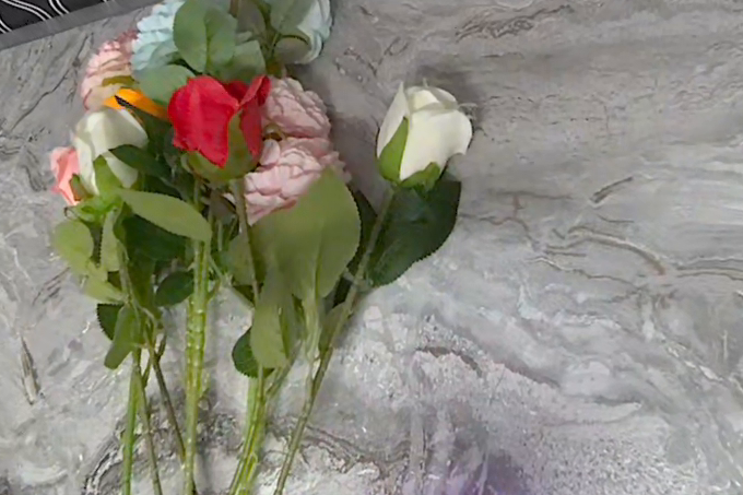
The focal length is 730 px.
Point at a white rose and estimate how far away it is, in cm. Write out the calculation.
Position in the image: (426, 129)
Opposite edges: (379, 134), (471, 134)
Apparent span = 471 - 379 = 92 px
True span ~ 5.1 cm
Depth = focal length * true span / apparent span = 730 * 5.1 / 92 = 40.5 cm
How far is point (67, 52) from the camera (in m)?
0.663
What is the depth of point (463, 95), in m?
0.454
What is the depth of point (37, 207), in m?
0.591
